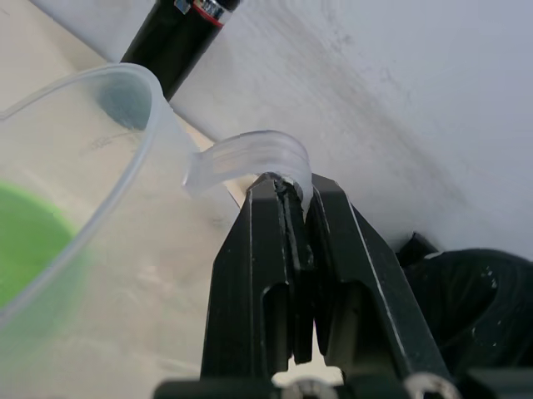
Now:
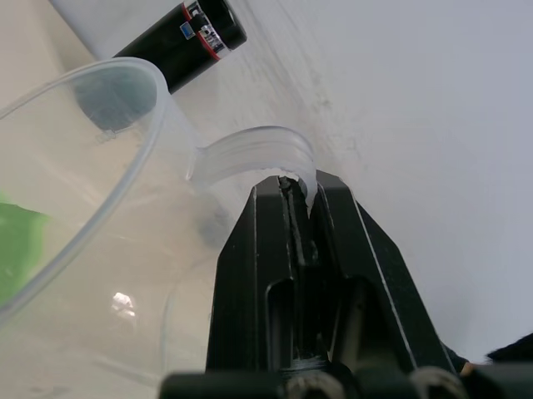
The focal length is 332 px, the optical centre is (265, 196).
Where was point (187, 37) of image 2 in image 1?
[184, 12]
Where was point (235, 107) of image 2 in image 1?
[253, 71]
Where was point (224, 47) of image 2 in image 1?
[224, 11]
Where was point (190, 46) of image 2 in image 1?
[190, 20]
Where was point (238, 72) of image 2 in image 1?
[247, 34]
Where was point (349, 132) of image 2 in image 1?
[378, 63]
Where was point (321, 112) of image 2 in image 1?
[342, 50]
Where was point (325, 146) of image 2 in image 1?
[355, 86]
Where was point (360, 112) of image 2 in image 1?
[385, 38]
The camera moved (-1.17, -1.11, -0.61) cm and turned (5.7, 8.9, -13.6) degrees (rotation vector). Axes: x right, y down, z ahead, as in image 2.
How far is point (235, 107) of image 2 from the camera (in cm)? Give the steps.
Same point in image 1: (253, 71)
Lens distortion: small
Corrected for the turn = (253, 71) rotated by (-5.7, -8.9, 13.6) degrees = (228, 101)
Shift in x = 228 − 235 = -7 px, too small to triangulate
Depth by eye ≈ 61.4 cm
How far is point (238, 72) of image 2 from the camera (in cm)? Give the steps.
Same point in image 1: (247, 34)
Lens distortion: small
Corrected for the turn = (247, 34) rotated by (-5.7, -8.9, 13.6) degrees = (231, 66)
Shift in x = 231 − 238 = -7 px, too small to triangulate
Depth by eye ≈ 58.7 cm
